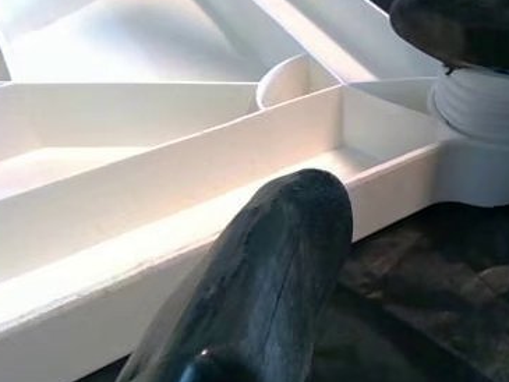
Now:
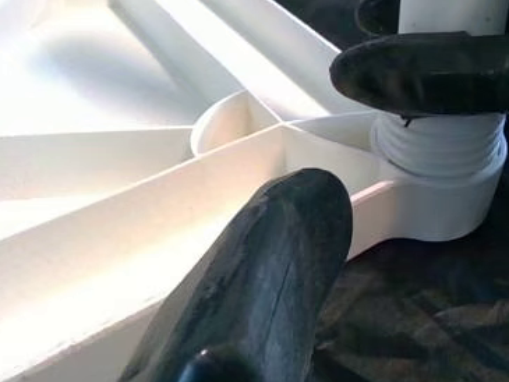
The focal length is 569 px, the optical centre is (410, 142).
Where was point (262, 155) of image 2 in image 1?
[323, 113]
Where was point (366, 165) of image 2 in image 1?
[422, 125]
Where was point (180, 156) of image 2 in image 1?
[245, 109]
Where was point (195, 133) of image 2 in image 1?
[260, 88]
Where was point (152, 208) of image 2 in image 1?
[219, 155]
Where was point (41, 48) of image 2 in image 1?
[110, 12]
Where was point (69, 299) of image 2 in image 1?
[142, 233]
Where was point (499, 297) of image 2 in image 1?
out of view
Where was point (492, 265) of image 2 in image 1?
out of view
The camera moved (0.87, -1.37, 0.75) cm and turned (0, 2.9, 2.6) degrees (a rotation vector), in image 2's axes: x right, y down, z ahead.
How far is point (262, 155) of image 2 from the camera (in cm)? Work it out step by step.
In image 1: (323, 113)
Lens distortion: small
Corrected for the turn = (323, 113) rotated by (0, -2.9, -2.6) degrees = (292, 117)
Disparity in y = 117 - 155 = -38 px
Pixels from centre = 117 - 142 = -25 px
Depth = (focal length * move down - pixels from centre * move ahead) / disparity = (569 * (-1.37) - (-25) * 0.75) / (-38) = (-779.53 - (-18.75)) / (-38) = -760.78 / (-38) = 20.0 cm
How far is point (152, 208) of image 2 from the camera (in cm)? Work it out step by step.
In image 1: (219, 155)
Lens distortion: small
Corrected for the turn = (219, 155) rotated by (0, -2.9, -2.6) degrees = (187, 165)
Disparity in y = 165 - 208 = -43 px
Pixels from centre = 165 - 142 = 23 px
Depth = (focal length * move down - pixels from centre * move ahead) / disparity = (569 * (-1.37) - 23 * 0.75) / (-43) = (-779.53 - 17.25) / (-43) = -796.78 / (-43) = 18.5 cm
